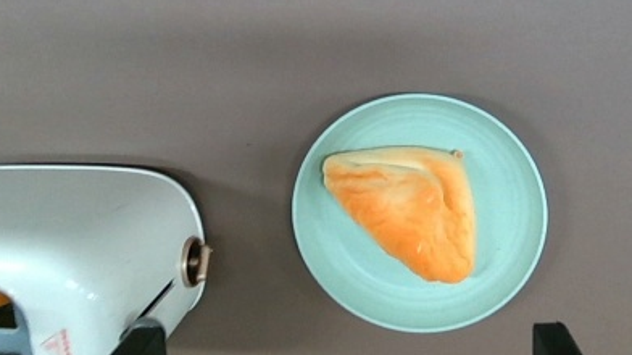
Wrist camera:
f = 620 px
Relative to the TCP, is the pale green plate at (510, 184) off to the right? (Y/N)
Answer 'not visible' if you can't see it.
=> Y
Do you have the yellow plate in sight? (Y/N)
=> N
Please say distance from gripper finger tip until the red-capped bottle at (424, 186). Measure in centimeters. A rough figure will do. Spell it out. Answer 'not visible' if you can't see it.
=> not visible
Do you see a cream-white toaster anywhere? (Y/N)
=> Y
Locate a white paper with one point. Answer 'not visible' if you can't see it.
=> not visible
